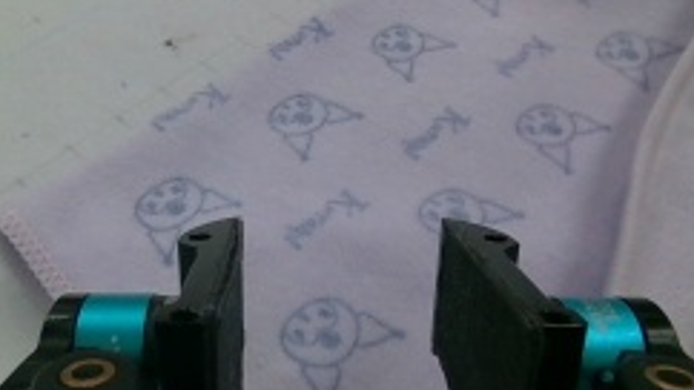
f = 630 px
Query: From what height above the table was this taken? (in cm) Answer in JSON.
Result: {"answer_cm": 14.8}
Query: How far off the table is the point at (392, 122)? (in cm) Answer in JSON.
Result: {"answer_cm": 0.0}
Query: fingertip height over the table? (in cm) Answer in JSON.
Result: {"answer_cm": 5.1}
